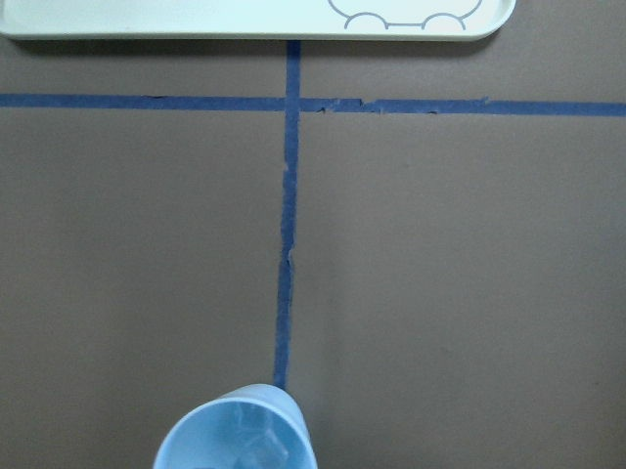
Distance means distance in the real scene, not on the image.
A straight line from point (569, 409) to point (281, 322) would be 19.5 centimeters long.
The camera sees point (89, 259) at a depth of 30.6 centimeters.
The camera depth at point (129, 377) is 29.6 centimeters.
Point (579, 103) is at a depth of 31.5 centimeters.
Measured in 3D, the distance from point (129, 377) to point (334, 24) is 27.9 centimeters.
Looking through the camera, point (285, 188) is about 31.0 centimeters away.
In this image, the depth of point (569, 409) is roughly 29.1 centimeters.
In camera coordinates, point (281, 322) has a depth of 29.9 centimeters.
